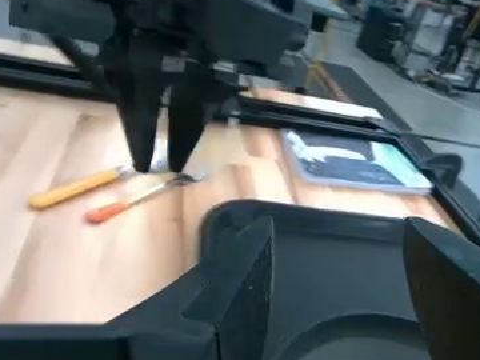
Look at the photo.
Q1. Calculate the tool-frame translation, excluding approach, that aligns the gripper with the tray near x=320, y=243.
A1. 0.9 centimetres right, then 21.7 centimetres down

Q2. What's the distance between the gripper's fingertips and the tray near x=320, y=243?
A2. 40.9 centimetres

